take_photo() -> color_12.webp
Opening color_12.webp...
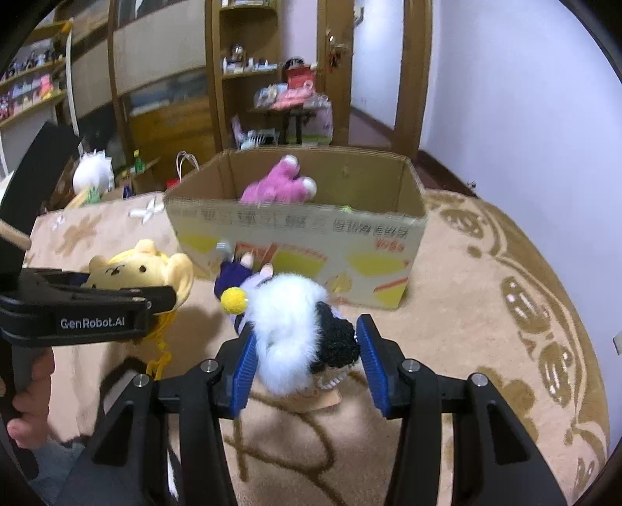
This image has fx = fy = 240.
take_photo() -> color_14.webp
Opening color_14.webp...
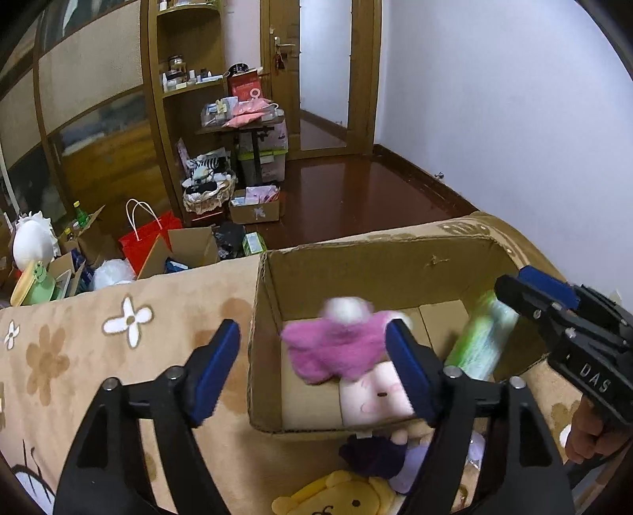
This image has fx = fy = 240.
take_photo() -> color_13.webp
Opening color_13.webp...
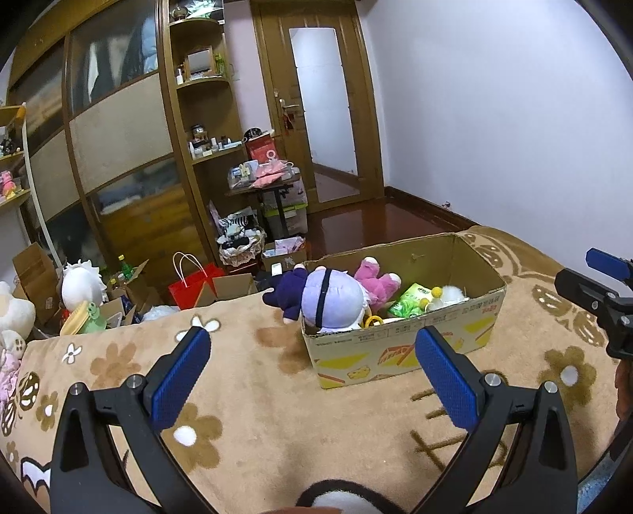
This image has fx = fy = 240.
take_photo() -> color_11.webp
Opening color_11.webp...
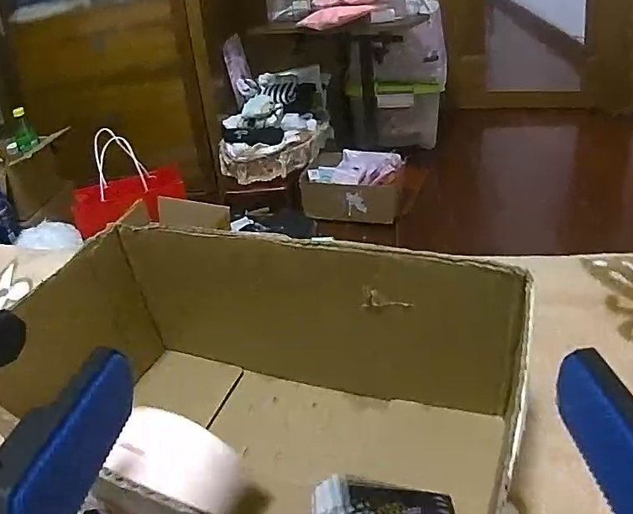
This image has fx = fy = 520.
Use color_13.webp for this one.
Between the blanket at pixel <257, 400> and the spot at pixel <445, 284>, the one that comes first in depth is the blanket at pixel <257, 400>.
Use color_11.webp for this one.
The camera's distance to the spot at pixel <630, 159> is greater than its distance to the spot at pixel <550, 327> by 45.5in.
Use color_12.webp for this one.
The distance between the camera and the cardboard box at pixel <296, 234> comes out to 7.5in.
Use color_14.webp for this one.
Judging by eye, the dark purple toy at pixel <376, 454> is 5.2in from the camera.
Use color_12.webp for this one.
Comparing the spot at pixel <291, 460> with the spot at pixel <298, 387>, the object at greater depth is the spot at pixel <291, 460>.
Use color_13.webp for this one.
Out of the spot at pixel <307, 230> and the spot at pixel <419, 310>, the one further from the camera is the spot at pixel <307, 230>.
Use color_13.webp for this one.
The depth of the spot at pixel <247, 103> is 59.6in.
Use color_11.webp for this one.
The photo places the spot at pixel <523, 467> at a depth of 9.8in.
